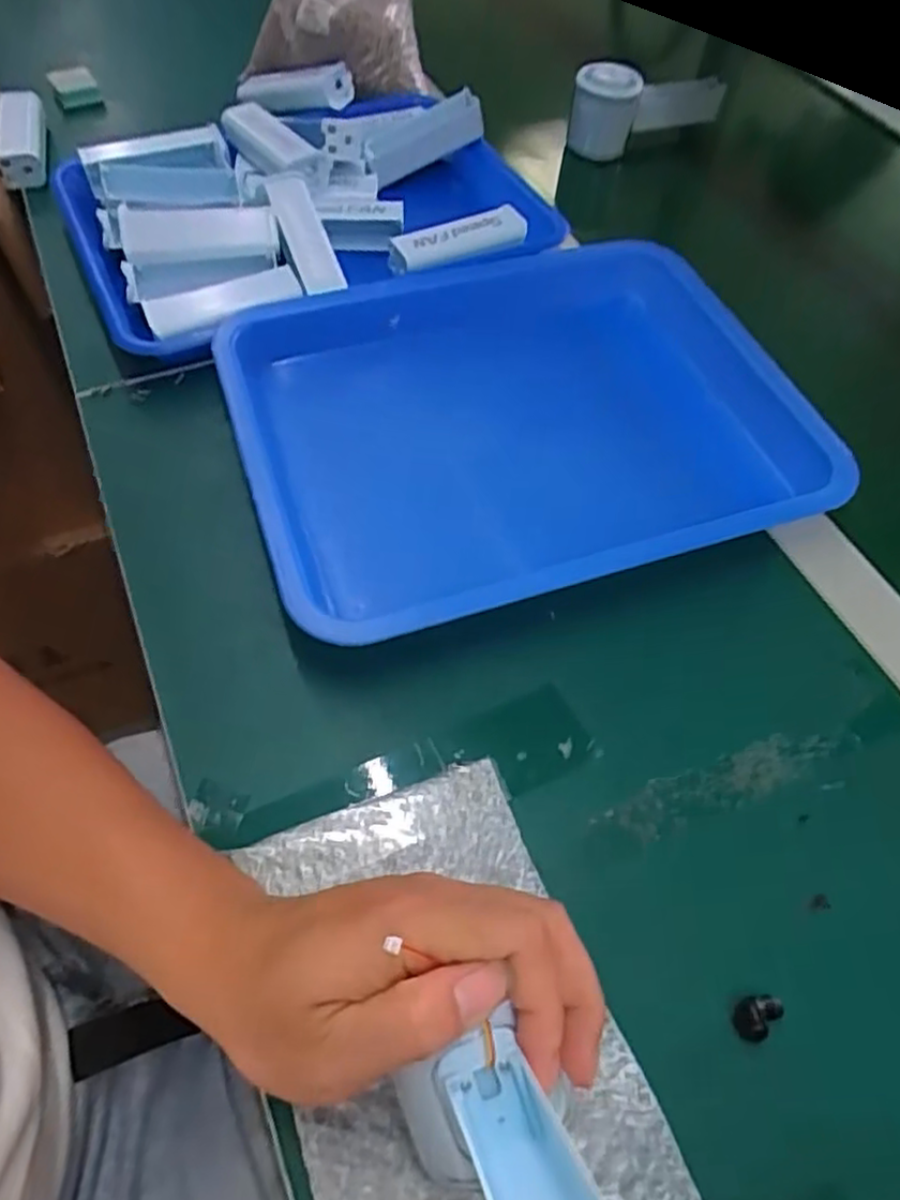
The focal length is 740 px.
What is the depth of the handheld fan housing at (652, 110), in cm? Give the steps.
Endpoints: (569, 112), (718, 112)
True size ≈ 13.6 cm
Size in pixels = 718 - 569 = 149 px
Distance from the camera = focal length · true size / size in pixels = 740 · 13.6 / 149 = 67.5 cm
